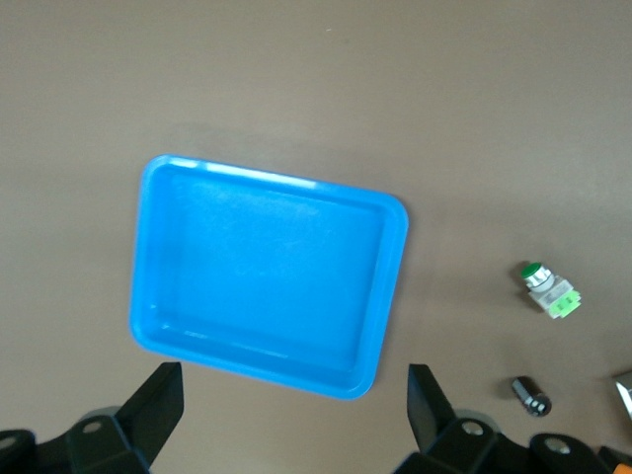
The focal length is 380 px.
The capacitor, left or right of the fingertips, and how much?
25.7 cm right

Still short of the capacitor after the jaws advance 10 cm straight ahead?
Yes

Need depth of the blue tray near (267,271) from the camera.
50.3 cm

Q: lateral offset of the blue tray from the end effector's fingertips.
5.8 cm left

